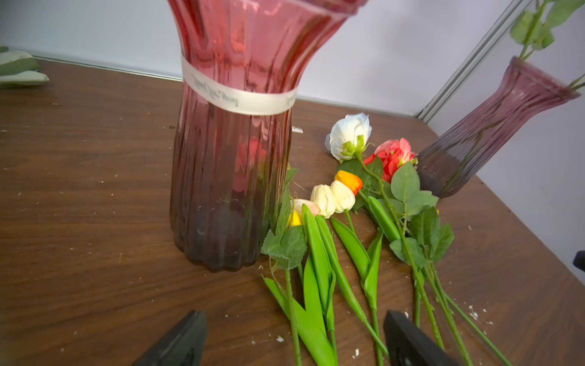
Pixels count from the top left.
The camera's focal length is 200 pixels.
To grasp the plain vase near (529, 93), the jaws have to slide right.
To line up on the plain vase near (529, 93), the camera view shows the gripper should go up.
